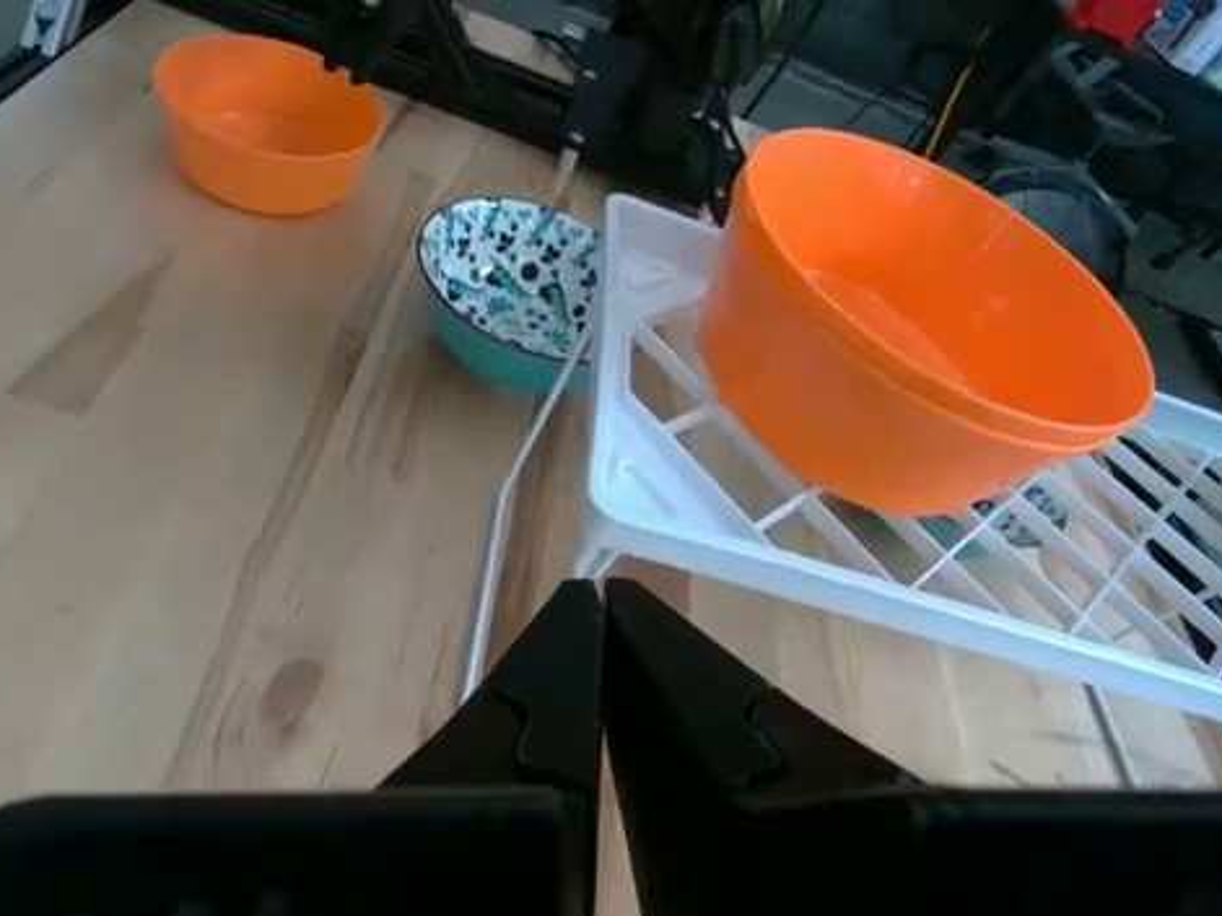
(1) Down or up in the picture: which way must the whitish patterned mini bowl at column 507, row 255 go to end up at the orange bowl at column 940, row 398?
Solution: down
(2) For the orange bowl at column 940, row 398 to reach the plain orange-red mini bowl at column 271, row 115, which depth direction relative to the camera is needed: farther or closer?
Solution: farther
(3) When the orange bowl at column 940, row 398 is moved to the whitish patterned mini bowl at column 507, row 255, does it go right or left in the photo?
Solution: left
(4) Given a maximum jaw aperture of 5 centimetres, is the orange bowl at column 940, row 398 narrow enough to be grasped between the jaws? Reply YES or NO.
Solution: NO
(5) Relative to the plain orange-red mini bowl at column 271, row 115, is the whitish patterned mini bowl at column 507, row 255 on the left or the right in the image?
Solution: right
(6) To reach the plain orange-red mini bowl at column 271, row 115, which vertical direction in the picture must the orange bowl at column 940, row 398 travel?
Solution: up
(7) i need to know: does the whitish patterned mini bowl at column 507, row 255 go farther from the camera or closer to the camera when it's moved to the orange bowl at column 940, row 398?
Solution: closer
